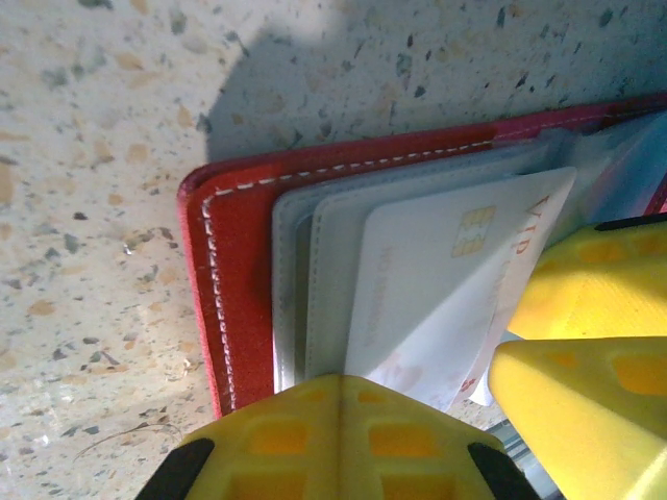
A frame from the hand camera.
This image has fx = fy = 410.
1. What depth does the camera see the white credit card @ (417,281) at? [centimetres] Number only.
8.4
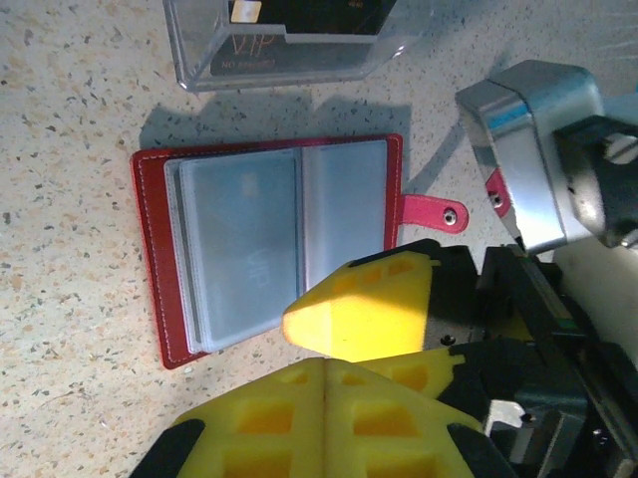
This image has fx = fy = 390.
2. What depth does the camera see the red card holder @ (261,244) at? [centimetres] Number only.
19.4
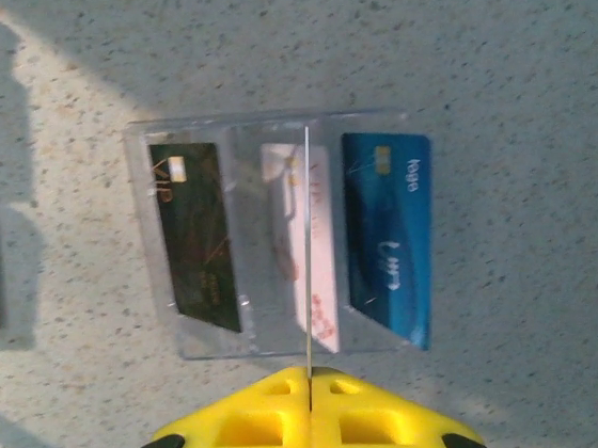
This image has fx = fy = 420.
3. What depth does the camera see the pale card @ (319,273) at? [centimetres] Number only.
17.1
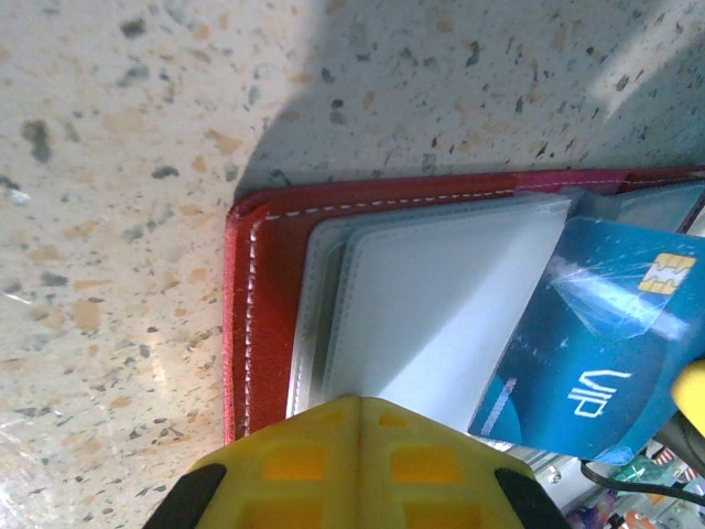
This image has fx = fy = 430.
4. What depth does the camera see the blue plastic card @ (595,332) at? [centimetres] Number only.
11.1
